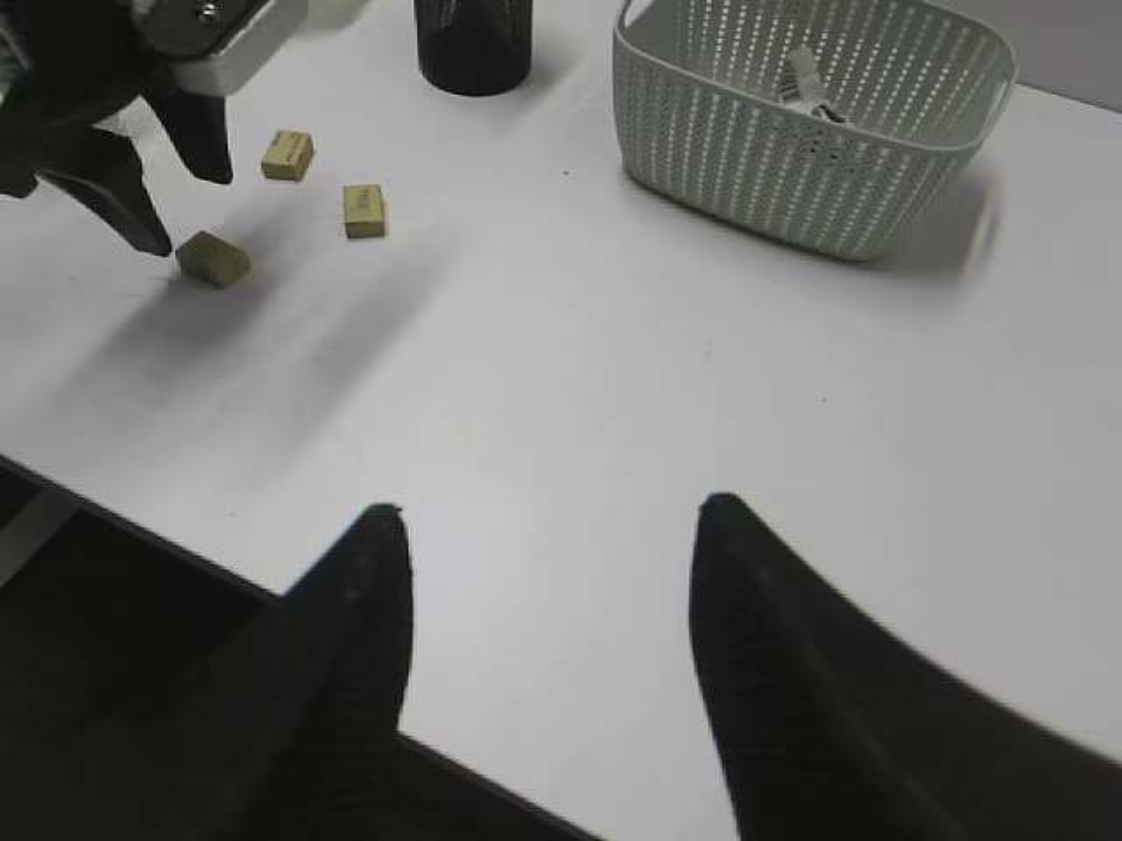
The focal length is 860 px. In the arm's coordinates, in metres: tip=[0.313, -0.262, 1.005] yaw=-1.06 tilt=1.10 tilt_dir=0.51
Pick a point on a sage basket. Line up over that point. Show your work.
Sage basket: at (800, 158)
Where the gripper would land: below the image
Gap right in the image ≈ 0.133 m
Gap up in the image ≈ 0.309 m
Image right, in the arm's axes = (cos(yaw), sin(yaw)) = (cos(-1.06), sin(-1.06)) = (0.489, -0.872)
Image up, in the arm's axes = (-sin(yaw), cos(yaw)) = (0.872, 0.489)
Move = gap right × image right + gap up × image up = 0.133 × (0.489, -0.872) + 0.309 × (0.872, 0.489) = (0.334, 0.035) m
New position = tip + move = (0.313, -0.262) + (0.334, 0.035) = (0.647, -0.227) m
Length of the move = √(0.334² + 0.035²) = 0.336 m
Lined up to begin with (within 0.02 m)? 0.336 ≥ 0.02, so no
